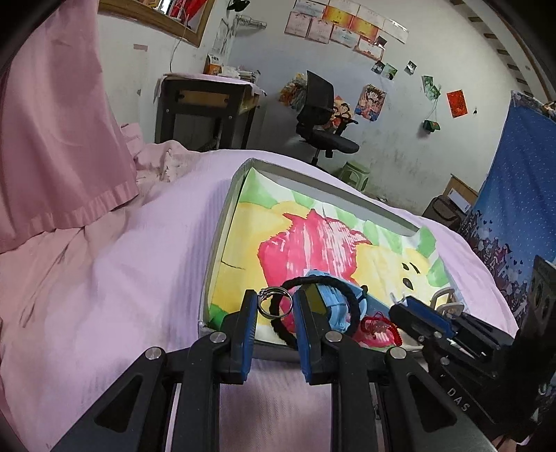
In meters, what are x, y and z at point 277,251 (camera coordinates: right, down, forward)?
(0.003, 0.009, 0.211)

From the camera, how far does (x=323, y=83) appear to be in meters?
1.43

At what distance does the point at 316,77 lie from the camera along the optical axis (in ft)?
4.42

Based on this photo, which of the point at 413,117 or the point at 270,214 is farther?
the point at 413,117

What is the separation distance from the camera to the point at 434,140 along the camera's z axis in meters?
1.75

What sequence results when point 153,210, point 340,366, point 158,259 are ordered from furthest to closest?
point 153,210 → point 158,259 → point 340,366

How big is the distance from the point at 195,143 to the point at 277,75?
1002 millimetres

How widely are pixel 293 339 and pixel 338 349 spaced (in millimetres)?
48

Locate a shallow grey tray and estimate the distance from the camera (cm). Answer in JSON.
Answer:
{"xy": [222, 223], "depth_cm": 17.7}

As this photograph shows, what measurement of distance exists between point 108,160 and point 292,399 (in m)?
0.48

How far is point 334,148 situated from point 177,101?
4.119 ft

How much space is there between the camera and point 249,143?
1.92m

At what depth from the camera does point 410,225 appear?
358 millimetres

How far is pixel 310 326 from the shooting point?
0.09m

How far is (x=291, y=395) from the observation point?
107 millimetres

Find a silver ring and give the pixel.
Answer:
[275,303]

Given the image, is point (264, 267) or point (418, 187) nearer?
point (264, 267)

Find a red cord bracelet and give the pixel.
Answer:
[379,329]

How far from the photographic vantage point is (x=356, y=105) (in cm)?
166.0

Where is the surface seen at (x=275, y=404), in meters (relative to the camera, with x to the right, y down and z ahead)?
(0.000, 0.096, 0.100)

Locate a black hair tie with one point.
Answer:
[351, 299]
